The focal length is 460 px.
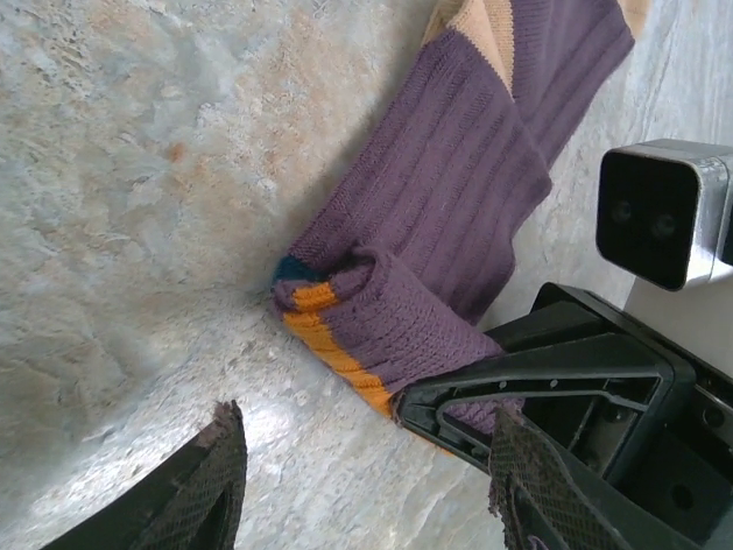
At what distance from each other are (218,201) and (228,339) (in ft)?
0.121

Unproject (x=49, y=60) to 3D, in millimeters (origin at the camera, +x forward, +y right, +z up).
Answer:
(91, -64, 44)

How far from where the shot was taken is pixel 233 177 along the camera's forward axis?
0.120 metres

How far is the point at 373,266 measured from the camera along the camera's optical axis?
4.95 inches

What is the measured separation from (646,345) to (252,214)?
0.128 meters

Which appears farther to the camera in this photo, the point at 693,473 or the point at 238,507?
the point at 693,473

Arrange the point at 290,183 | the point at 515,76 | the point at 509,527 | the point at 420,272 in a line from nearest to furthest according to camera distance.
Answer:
the point at 509,527 < the point at 290,183 < the point at 420,272 < the point at 515,76

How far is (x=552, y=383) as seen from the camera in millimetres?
137

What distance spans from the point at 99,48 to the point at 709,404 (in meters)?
0.186

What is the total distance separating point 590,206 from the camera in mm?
268

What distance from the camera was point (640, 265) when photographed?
15.5 centimetres

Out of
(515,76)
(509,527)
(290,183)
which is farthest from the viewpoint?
(515,76)

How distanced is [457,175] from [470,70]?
3.5cm

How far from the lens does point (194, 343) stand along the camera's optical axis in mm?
116

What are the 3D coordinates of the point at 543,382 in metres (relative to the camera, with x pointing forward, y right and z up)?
(0.138, 0.054, -0.033)

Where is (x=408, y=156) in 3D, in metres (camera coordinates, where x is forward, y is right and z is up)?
(0.148, 0.014, 0.038)

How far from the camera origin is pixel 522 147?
18.4cm

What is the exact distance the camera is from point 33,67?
9.0 centimetres

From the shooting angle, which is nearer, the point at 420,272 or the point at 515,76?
the point at 420,272

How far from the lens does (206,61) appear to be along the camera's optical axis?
11.3 cm

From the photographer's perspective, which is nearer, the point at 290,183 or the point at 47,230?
the point at 47,230

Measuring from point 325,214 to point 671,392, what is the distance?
11.5cm
